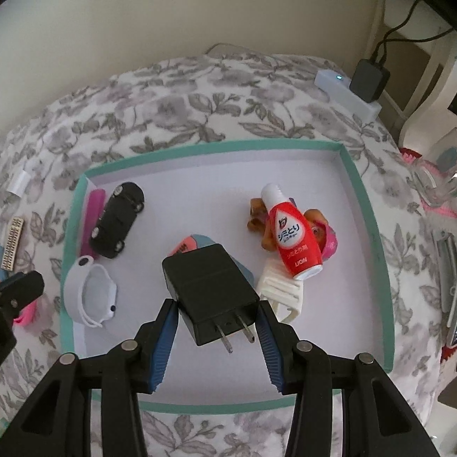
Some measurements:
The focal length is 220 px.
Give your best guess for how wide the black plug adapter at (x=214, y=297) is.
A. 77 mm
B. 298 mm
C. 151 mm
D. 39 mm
D
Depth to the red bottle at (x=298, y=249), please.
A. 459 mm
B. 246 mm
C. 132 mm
C
